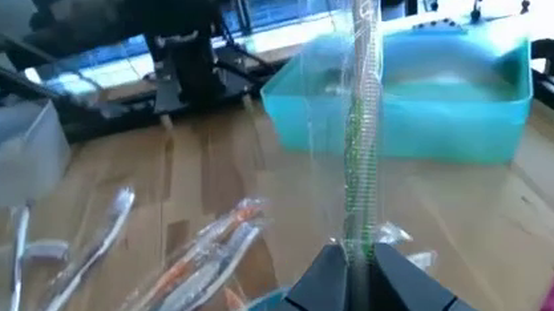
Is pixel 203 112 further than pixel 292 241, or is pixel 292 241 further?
pixel 203 112

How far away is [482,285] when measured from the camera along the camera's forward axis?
0.899 feet

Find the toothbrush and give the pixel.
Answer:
[355,146]

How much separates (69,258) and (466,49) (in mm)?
490

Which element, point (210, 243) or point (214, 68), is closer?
point (210, 243)

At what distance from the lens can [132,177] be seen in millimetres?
489

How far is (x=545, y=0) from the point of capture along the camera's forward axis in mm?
3013

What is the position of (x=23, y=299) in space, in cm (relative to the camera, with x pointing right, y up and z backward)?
(-20.1, -11.6, -35.6)

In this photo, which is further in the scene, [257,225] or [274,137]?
[274,137]

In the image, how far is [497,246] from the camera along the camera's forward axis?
298 mm

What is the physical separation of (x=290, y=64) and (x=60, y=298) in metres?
0.324

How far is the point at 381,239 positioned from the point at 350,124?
245mm

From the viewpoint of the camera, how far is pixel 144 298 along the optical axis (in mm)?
327

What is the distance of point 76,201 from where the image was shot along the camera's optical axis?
472mm

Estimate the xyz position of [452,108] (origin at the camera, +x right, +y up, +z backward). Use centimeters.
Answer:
(15.1, 4.1, -35.9)

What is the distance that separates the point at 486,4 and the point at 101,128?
10.844ft

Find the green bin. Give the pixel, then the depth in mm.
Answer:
(419, 106), 371 mm

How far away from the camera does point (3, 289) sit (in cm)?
36.6

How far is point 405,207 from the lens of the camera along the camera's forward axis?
1.159ft
